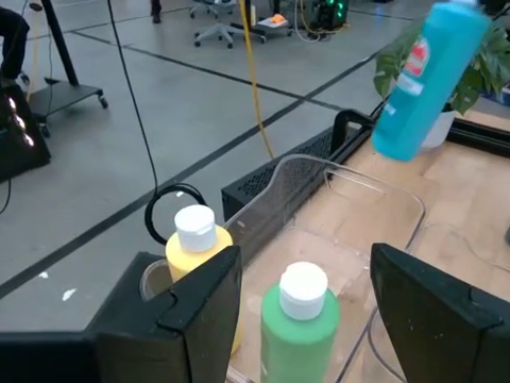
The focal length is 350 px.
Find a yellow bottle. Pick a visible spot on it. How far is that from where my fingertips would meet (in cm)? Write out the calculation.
Where the fingertips would meet: pixel (303, 255), depth ~ 11.0 cm
Yellow bottle: pixel (201, 238), depth ~ 23.4 cm
Forward = object depth - fingertip depth = 23.4 - 11.0 = 12.4 cm
Right of the fingertips ~ -5.8 cm
Down from the fingertips ~ 1.1 cm
Total distance = sqrt(forward**2 + right**2 + down**2) = sqrt(12.4**2 + (-5.8)**2 + 1.1**2) = 13.7 cm
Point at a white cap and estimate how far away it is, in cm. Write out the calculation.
Location: (303, 285)
Edge pixels: (303, 262), (303, 319)
Span in pixels = 319 - 262 = 57 px
Real span ~ 3.2 cm
Distance = focal length * real span / span in pixels = 350 * 3.2 / 57 = 19.6 cm
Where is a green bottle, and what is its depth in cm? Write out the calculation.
Location: (301, 307)
Edge pixels: (261, 322), (338, 322)
Span in pixels = 338 - 261 = 77 px
Real span ~ 4.6 cm
Distance = focal length * real span / span in pixels = 350 * 4.6 / 77 = 20.9 cm
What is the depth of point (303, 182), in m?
0.494
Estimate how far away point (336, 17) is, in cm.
467.4
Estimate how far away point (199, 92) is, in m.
3.042
